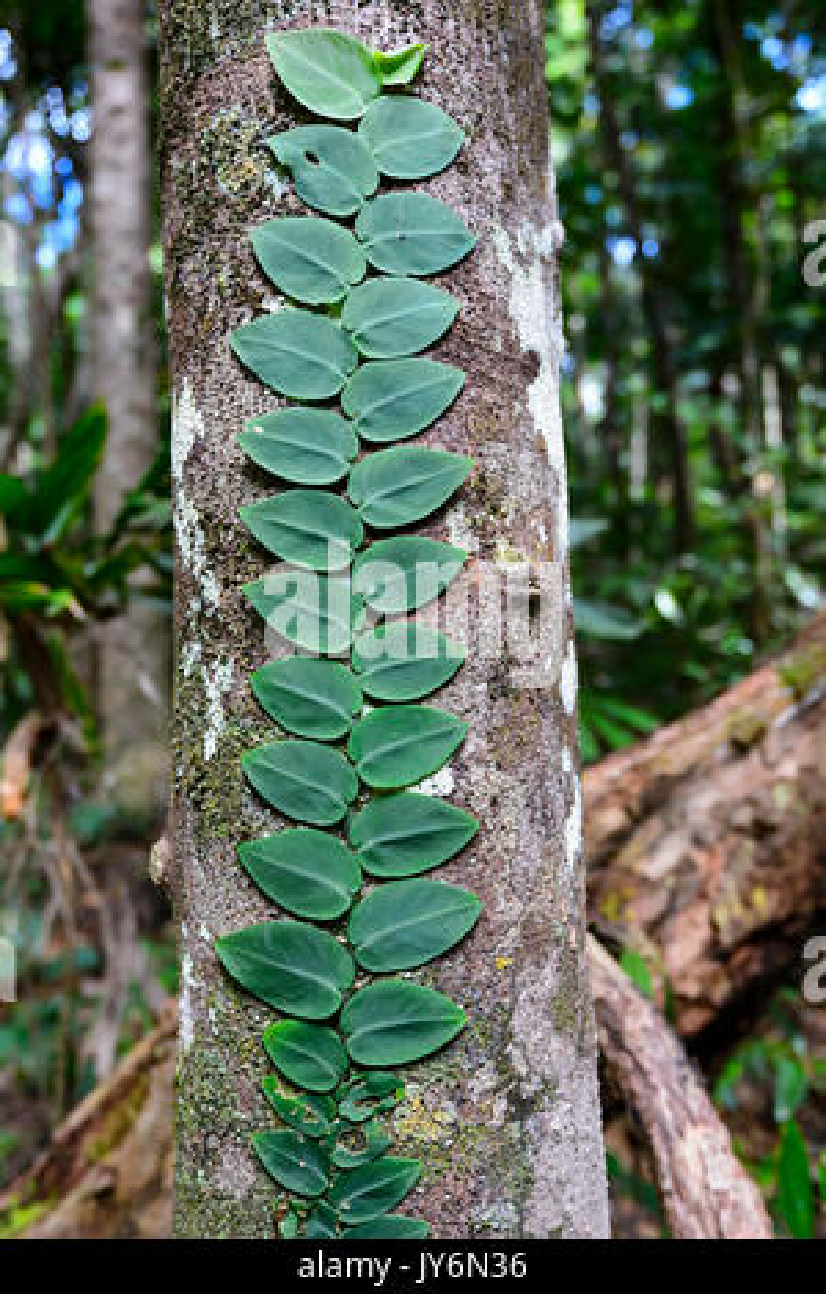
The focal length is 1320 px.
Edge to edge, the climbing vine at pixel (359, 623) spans 4 inches.
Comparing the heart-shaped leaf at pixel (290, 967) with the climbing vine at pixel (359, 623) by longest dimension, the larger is the climbing vine.
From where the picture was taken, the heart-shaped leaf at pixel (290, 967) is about 25 inches away.
